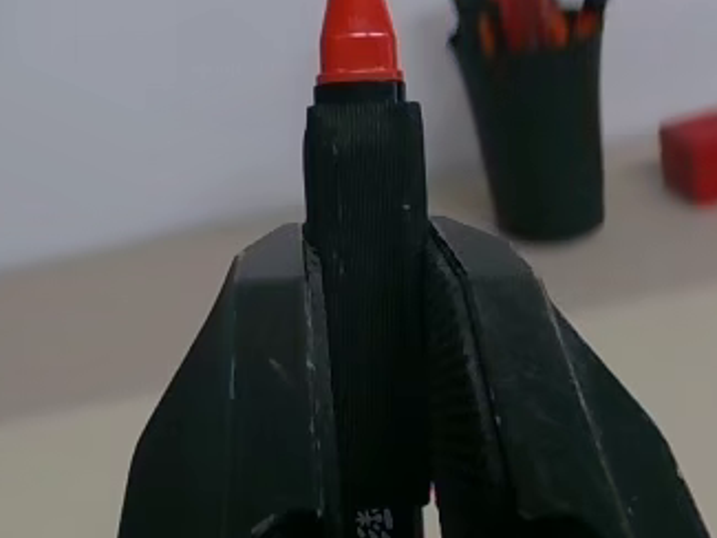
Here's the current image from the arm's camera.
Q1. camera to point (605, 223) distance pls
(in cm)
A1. 52.1 cm

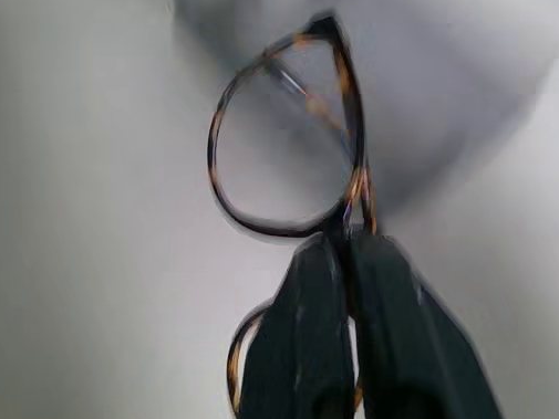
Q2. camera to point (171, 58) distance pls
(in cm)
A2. 23.7 cm

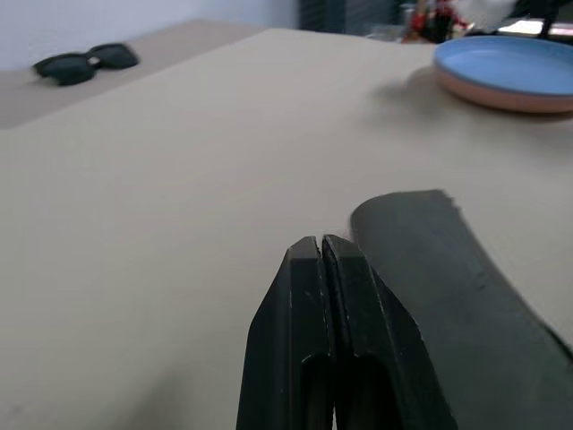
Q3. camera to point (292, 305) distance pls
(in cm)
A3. 6.5 cm

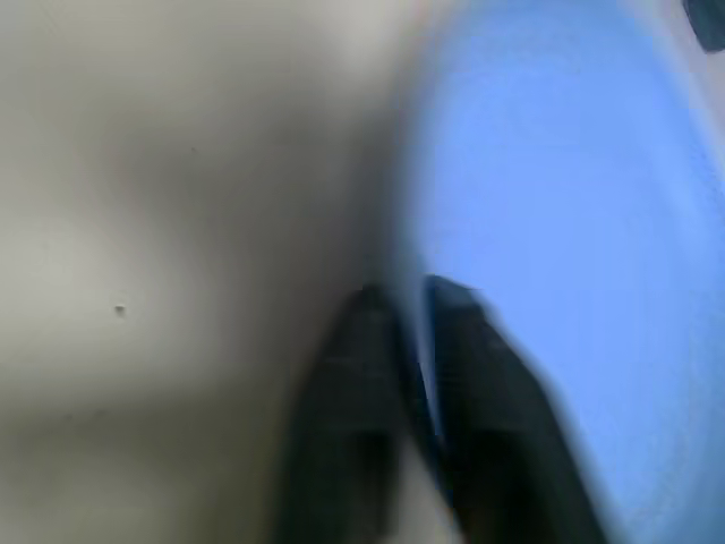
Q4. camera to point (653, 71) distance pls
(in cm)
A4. 18.3 cm

